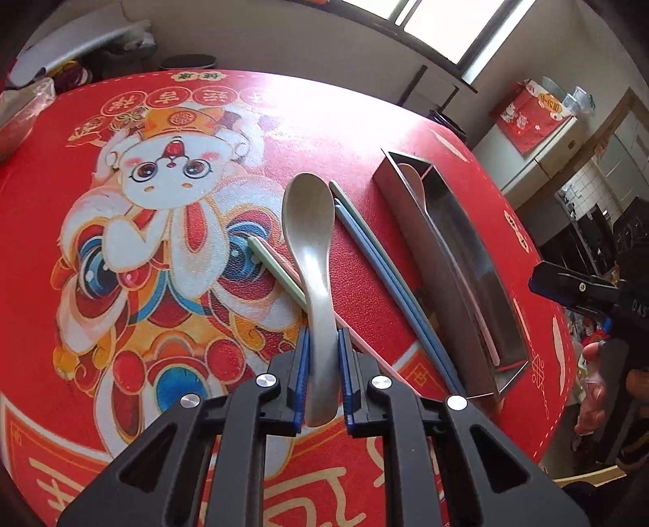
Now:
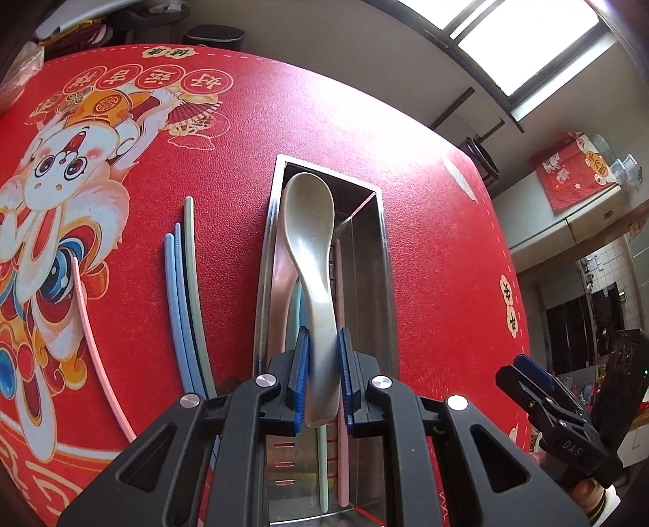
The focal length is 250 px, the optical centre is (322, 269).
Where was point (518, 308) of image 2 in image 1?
[523, 233]
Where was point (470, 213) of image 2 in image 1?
[469, 171]
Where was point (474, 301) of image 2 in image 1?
[496, 229]
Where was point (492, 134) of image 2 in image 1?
[450, 102]
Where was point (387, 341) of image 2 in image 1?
[478, 244]
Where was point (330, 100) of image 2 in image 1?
[353, 105]
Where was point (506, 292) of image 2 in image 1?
[511, 222]
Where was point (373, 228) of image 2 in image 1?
[440, 186]
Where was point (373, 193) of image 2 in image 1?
[431, 165]
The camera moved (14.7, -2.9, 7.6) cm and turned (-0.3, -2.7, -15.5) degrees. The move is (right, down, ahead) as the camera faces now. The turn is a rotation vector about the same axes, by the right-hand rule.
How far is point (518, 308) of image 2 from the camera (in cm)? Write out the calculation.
In image 1: (523, 233)
Lens distortion: too large to triangulate
Depth ≈ 36.0 cm
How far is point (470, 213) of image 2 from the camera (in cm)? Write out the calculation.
In image 1: (469, 171)
Lens distortion: too large to triangulate
Depth ≈ 38.1 cm
